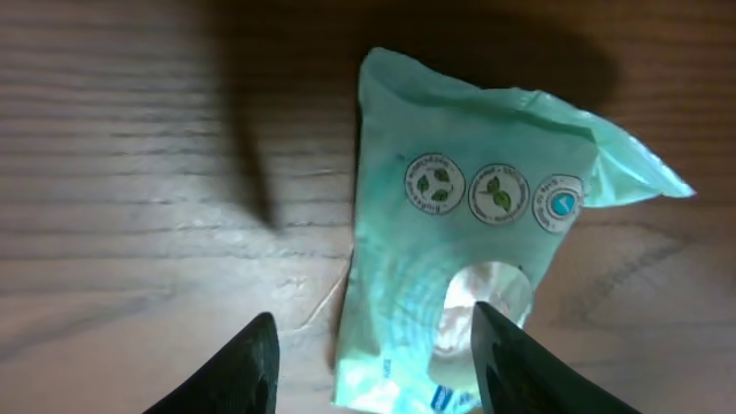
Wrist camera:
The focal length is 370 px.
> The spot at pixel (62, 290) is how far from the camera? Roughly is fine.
approx. 109 mm
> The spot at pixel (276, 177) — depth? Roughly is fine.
approx. 106 mm
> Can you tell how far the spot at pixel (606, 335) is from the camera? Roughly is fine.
approx. 172 mm
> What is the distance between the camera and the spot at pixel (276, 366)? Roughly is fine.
approx. 95 mm
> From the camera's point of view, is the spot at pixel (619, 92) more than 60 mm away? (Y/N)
Y
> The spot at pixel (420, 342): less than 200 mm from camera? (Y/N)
Y
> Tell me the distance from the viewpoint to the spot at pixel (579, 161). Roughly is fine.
approx. 105 mm
